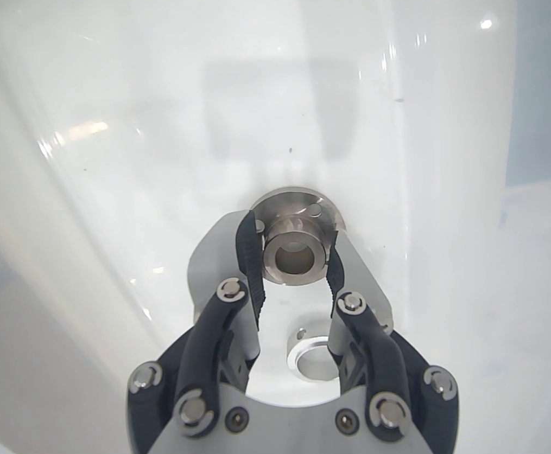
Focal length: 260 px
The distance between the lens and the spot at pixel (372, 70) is 11.0 centimeters.
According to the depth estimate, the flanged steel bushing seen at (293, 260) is 13.3 centimeters from the camera.
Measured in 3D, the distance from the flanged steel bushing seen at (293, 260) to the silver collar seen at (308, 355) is 8.6 centimeters.
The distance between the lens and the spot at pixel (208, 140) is 12.7 centimeters.
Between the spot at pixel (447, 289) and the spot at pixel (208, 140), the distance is 16.2 centimeters.
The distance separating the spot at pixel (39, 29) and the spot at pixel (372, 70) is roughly 14.6 centimeters.
